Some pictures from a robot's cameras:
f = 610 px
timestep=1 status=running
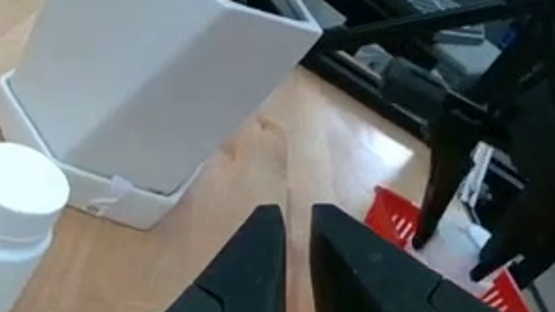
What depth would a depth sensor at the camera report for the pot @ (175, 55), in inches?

10.5 in

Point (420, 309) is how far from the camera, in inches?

2.7 in

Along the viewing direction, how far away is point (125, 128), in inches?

11.5 in

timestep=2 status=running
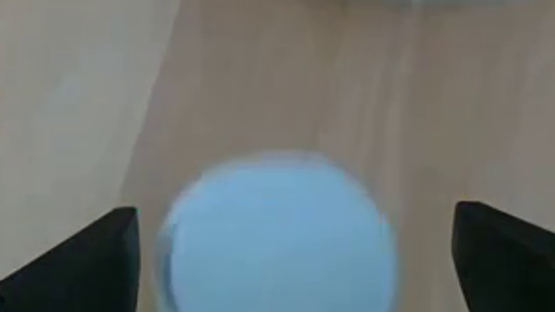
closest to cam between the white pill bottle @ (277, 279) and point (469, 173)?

the white pill bottle @ (277, 279)

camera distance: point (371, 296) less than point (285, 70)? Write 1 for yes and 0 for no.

1

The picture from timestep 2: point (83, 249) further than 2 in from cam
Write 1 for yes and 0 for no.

1

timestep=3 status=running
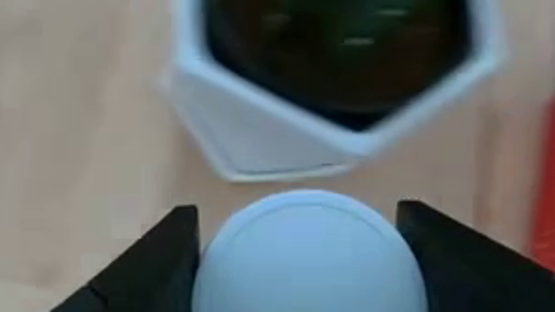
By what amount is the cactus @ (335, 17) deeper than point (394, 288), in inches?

5.1 in

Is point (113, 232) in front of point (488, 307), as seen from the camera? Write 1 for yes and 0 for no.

0

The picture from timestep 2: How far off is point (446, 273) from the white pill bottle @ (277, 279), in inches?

3.8 in

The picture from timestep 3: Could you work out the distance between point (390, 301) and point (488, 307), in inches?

0.7 in

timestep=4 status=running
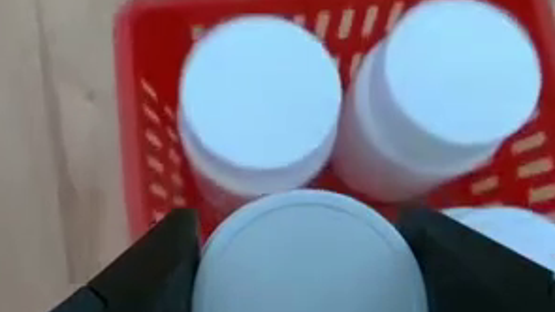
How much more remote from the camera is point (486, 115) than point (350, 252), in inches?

1.8 in

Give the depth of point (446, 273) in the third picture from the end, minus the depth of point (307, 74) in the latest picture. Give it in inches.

1.5 in

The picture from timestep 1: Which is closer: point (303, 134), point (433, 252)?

point (433, 252)

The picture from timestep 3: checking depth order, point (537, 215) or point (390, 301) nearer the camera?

point (390, 301)

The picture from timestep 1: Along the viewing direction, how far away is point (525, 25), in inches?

29.5 in

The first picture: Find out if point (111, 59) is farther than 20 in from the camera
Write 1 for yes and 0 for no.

0

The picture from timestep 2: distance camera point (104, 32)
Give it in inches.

6.5 in

